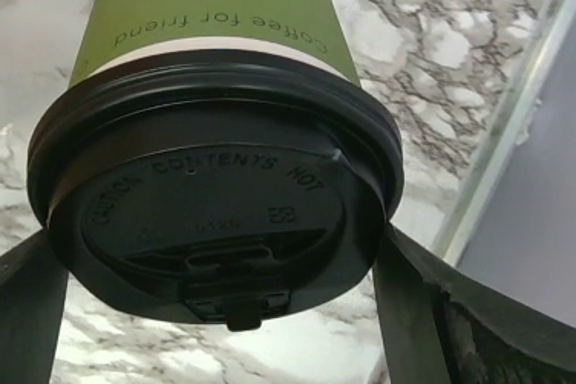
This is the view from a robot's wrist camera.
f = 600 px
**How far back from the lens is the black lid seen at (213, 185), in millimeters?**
120

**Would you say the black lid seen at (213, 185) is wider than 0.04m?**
yes

